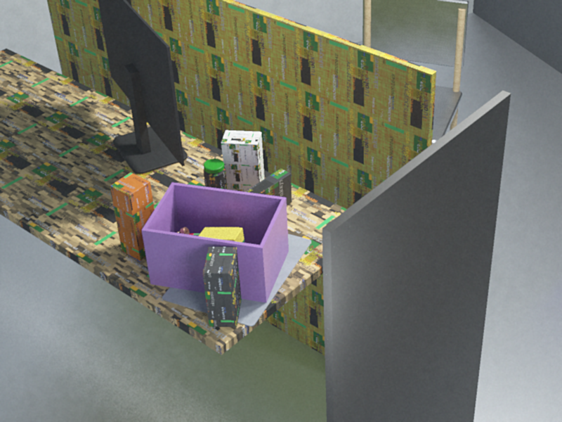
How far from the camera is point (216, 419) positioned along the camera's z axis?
321.3cm

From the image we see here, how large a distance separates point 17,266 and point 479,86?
8.006 ft

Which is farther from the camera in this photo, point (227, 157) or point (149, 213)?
point (227, 157)

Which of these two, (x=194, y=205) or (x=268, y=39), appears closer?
(x=194, y=205)

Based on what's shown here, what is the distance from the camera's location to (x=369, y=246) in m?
1.843

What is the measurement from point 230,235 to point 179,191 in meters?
0.220

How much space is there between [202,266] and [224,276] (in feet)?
0.513

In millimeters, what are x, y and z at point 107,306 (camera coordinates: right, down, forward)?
(-661, 363, 3684)

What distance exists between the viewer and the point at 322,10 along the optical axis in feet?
16.768

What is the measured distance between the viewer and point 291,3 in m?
5.008

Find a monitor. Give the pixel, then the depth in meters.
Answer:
(143,88), 2.712 meters

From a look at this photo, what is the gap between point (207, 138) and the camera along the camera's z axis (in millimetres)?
3263

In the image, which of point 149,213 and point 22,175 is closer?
point 149,213

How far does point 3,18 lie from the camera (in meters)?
4.415

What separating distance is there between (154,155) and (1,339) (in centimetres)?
116.9

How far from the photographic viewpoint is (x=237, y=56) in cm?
294.9

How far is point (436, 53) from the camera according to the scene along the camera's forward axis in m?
3.885

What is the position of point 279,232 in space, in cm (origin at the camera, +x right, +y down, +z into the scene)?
(-0.3, 5.2, 235.6)
